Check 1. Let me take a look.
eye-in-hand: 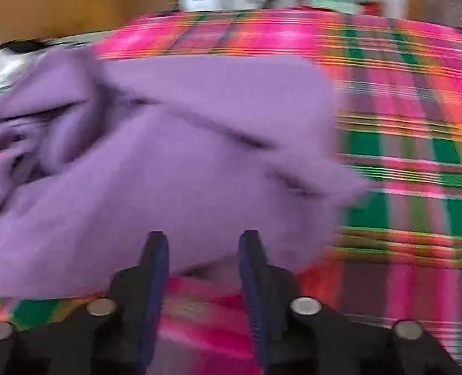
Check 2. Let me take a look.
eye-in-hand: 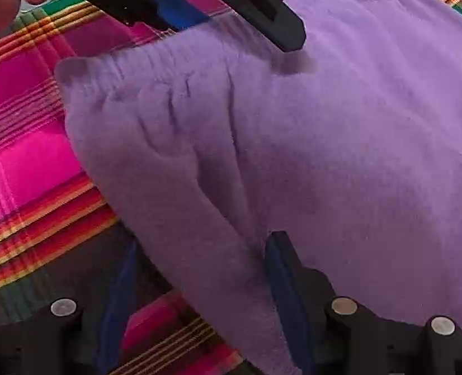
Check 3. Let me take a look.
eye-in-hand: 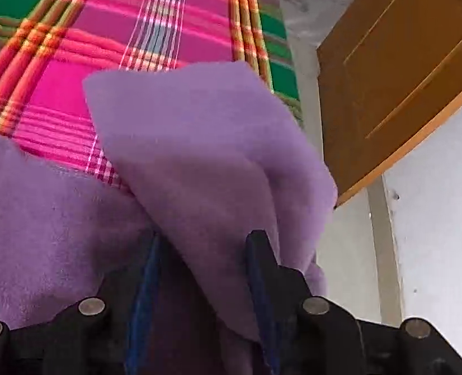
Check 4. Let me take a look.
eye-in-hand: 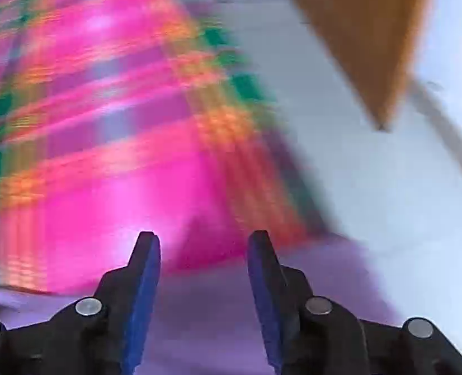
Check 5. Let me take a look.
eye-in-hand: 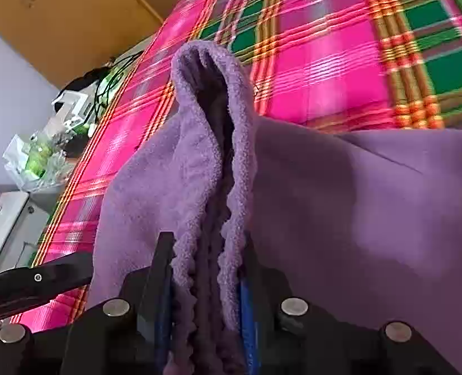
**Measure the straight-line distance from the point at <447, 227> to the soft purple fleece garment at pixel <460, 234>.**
0.7 centimeters

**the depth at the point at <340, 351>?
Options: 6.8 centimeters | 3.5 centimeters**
6.8 centimeters

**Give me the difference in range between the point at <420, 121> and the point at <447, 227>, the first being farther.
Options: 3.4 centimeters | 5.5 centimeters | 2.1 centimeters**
5.5 centimeters

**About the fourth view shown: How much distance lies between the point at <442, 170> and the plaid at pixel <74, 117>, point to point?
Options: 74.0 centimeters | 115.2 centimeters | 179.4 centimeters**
115.2 centimeters

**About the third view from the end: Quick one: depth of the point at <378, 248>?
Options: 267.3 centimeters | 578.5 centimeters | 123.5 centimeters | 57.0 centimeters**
123.5 centimeters

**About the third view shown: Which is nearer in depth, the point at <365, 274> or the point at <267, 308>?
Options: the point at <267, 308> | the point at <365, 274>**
the point at <267, 308>

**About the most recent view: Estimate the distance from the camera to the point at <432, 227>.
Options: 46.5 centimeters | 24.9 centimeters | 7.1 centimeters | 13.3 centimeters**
13.3 centimeters

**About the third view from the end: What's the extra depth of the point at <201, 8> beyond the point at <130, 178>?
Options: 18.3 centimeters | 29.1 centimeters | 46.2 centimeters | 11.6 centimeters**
11.6 centimeters

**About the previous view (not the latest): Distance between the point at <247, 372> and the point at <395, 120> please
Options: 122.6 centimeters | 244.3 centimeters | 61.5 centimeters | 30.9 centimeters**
122.6 centimeters

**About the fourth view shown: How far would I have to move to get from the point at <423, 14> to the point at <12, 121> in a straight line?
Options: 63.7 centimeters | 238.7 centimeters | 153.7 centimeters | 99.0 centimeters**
99.0 centimeters

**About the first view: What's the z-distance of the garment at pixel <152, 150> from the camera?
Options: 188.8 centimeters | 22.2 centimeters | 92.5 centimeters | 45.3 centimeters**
22.2 centimeters

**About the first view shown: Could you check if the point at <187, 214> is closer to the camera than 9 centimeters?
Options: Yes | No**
No

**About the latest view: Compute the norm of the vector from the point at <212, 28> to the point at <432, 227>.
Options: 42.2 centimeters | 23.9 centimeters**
42.2 centimeters

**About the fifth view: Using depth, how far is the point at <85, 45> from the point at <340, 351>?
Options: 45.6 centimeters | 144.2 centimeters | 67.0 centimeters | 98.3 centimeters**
144.2 centimeters

